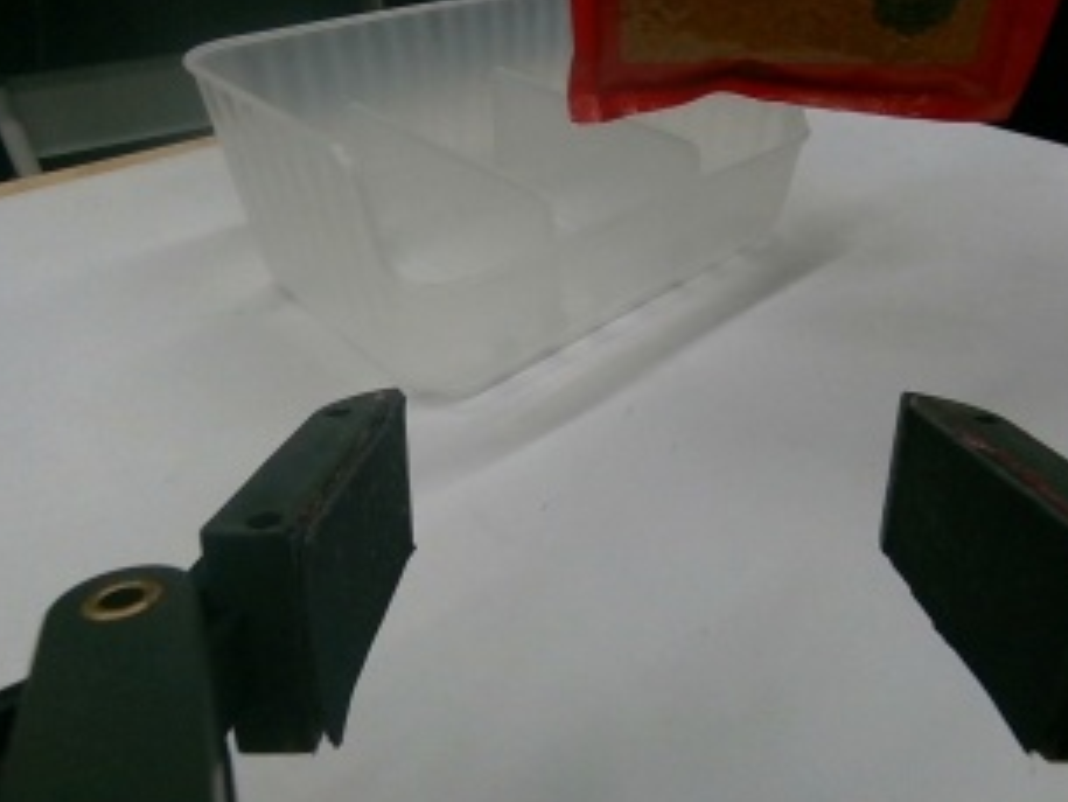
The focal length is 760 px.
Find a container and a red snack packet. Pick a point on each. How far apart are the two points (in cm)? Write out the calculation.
Container: pixel (467, 225), depth ≈ 29.7 cm
Red snack packet: pixel (905, 47), depth ≈ 24.5 cm
Gap across the image ≈ 15.6 cm
Depth gap = 29.7 - 24.5 = 5.2 cm
Distance = √(gap across the image² + depth gap²) = √(15.6² + 5.2²) = 16.4 cm
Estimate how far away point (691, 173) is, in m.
0.298
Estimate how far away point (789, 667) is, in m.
0.193
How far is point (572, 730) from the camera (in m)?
0.178
